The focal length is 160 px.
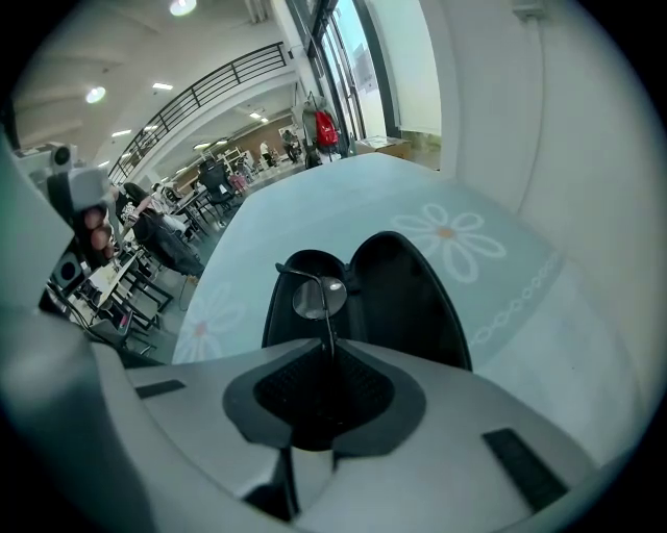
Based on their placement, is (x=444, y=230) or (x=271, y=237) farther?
(x=271, y=237)

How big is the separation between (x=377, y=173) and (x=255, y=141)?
17.088ft

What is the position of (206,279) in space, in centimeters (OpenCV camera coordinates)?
(-24.6, 3.1, 26.2)

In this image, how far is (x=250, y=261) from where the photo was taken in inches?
10.16

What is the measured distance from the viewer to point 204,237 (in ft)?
8.51

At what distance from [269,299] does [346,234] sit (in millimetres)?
143

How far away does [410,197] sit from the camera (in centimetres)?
26.2

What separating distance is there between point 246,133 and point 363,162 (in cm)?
518.3

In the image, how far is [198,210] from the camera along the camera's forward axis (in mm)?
2901

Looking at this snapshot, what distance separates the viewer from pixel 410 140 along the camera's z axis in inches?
44.06

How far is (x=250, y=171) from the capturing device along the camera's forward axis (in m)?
4.12

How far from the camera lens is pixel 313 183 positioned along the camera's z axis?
456 mm

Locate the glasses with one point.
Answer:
[317, 297]

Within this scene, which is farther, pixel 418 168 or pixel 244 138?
pixel 244 138

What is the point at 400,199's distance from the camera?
0.26 m

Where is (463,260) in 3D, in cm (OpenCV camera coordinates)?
(15.0, -0.3, 14.8)

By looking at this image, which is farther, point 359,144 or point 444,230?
point 359,144

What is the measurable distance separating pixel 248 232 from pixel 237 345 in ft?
0.88
